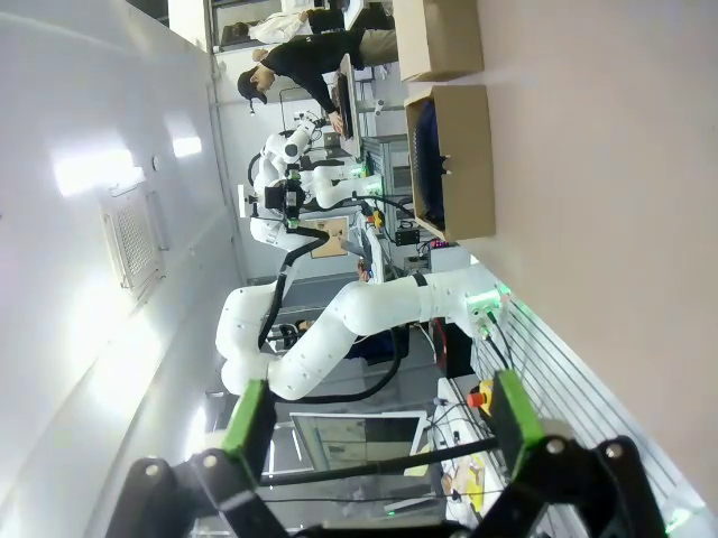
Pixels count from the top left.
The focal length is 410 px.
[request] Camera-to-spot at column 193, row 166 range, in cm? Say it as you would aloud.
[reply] Four hundred nineteen centimetres.
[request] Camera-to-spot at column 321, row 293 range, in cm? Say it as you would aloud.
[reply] Five hundred forty-seven centimetres.
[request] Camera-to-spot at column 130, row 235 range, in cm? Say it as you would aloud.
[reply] Two hundred sixty-one centimetres.
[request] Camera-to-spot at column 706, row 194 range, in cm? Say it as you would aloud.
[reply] Twenty-two centimetres.
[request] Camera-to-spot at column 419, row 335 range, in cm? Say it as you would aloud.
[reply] Four hundred eighteen centimetres.
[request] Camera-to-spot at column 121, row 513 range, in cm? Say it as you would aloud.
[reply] Seven centimetres.
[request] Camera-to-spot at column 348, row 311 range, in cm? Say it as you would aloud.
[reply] Eighty-nine centimetres.
